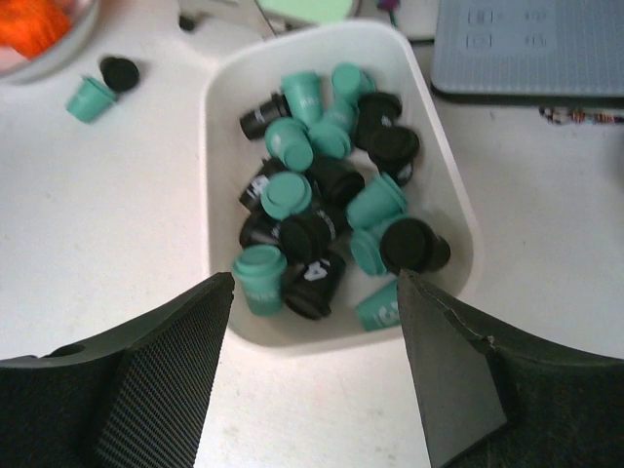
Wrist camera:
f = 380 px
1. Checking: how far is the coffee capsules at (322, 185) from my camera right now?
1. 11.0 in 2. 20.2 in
1
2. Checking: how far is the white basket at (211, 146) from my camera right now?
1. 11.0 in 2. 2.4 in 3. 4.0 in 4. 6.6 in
1
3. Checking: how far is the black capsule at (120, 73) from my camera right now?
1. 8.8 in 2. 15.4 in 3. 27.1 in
2
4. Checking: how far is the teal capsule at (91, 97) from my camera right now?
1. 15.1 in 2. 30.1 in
1
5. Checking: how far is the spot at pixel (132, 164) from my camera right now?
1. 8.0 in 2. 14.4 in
2
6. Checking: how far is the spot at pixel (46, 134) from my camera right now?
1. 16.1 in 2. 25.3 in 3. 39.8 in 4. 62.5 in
1
